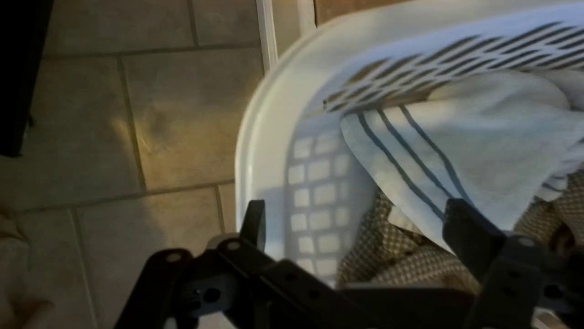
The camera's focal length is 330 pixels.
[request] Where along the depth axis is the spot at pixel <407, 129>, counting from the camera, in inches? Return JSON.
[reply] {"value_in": 15.2}
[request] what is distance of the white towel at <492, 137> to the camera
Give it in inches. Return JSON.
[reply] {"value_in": 14.3}
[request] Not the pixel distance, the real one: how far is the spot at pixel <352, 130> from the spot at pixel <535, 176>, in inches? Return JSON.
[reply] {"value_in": 7.8}
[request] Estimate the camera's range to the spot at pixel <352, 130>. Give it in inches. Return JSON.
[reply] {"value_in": 15.9}
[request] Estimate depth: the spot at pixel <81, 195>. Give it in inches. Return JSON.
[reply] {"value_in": 28.5}
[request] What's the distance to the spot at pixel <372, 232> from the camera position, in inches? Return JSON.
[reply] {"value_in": 17.5}
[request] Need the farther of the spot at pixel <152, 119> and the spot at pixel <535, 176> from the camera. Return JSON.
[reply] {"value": "spot at pixel <152, 119>"}
